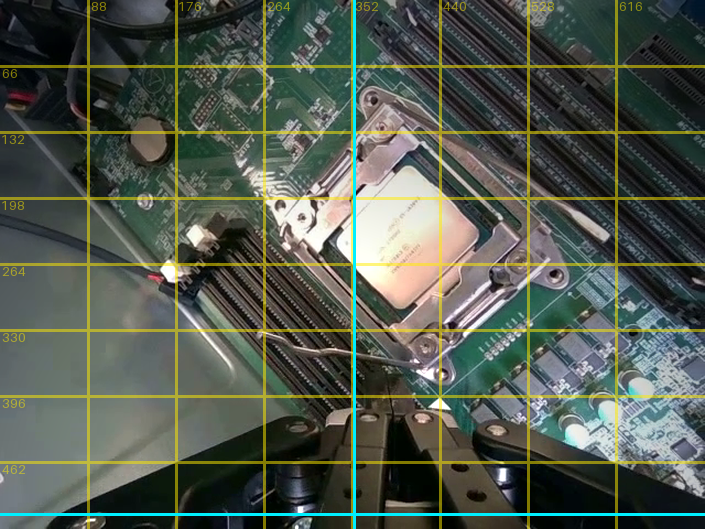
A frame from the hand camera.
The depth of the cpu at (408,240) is 0.161 m.
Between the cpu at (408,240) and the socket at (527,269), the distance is 0.043 m.
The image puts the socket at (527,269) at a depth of 0.152 m.
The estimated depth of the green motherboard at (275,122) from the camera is 0.179 m.
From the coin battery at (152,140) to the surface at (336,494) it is 0.175 m.
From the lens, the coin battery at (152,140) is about 0.192 m away.
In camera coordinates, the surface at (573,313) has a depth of 0.154 m.
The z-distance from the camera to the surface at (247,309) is 0.191 m.
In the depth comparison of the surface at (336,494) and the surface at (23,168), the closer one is the surface at (336,494).
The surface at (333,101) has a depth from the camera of 0.171 m.
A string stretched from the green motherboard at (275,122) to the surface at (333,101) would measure 0.026 m.
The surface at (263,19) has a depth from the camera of 0.175 m.
